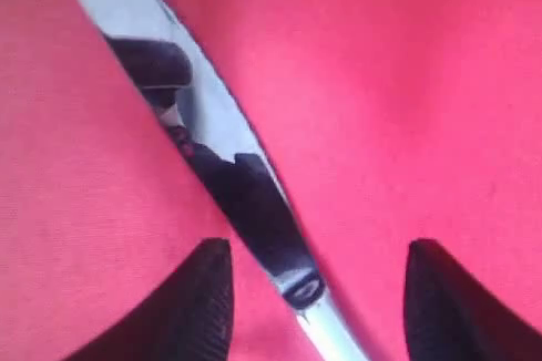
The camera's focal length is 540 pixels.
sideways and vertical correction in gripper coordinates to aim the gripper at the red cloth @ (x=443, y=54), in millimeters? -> 30 mm to the right / 42 mm up
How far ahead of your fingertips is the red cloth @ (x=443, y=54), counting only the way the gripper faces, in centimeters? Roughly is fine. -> 3 cm
